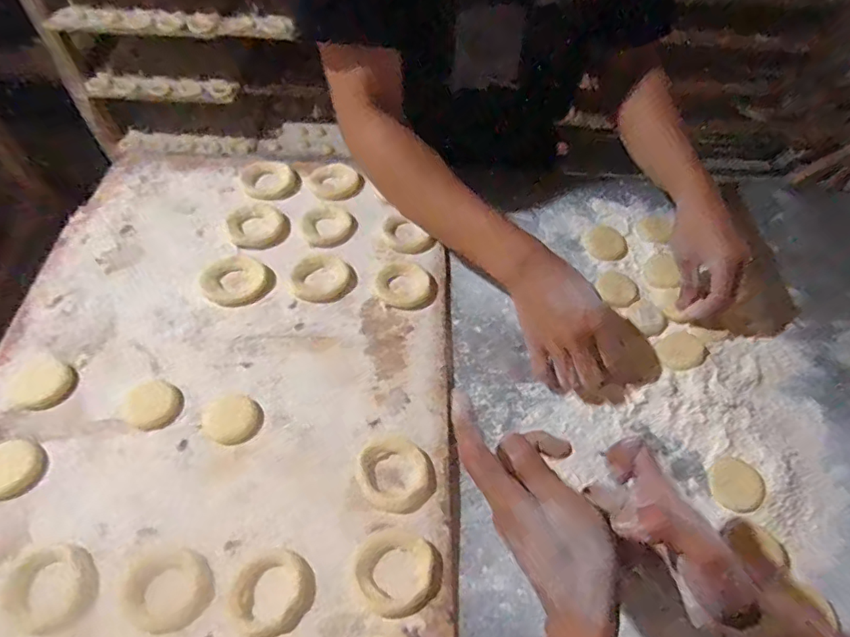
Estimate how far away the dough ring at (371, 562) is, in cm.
41.0
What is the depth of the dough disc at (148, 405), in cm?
48.1
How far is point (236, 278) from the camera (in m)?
0.557
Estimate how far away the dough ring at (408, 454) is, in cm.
45.8
